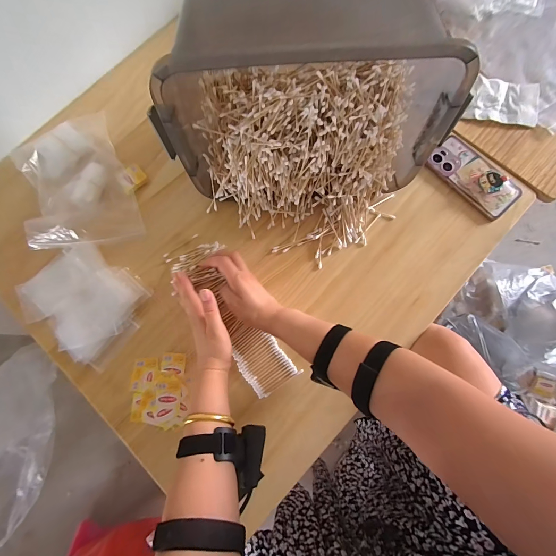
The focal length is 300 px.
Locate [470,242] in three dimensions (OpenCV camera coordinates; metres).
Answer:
(0.327, -0.061, 0.511)

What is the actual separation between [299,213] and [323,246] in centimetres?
7.3

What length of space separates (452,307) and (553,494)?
70.4 centimetres

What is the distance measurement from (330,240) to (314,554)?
50.4cm

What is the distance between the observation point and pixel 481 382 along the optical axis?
16.10 inches

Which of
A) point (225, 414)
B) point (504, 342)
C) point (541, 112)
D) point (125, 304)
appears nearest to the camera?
point (225, 414)

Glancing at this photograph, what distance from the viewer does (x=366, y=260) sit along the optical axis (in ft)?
1.688

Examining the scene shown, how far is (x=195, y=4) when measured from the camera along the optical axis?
359 mm

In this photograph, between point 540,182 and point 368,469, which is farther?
point 368,469

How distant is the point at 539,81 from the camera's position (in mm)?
574

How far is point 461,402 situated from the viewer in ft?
0.835

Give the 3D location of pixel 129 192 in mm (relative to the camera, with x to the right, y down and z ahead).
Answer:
(-264, -152, 537)

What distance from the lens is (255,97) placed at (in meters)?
0.439

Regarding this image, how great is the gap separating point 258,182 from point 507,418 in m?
0.422

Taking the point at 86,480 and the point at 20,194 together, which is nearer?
the point at 20,194

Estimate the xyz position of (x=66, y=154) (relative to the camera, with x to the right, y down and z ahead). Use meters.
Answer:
(-0.372, -0.217, 0.529)

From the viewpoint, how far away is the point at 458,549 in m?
0.391

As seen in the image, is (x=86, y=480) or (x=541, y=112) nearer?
(x=541, y=112)

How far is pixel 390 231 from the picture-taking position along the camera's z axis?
522mm

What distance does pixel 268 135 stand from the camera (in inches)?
17.75

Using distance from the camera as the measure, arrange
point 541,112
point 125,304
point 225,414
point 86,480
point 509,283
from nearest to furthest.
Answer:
point 225,414, point 125,304, point 541,112, point 509,283, point 86,480

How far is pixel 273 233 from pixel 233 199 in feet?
0.303

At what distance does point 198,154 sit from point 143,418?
429 millimetres
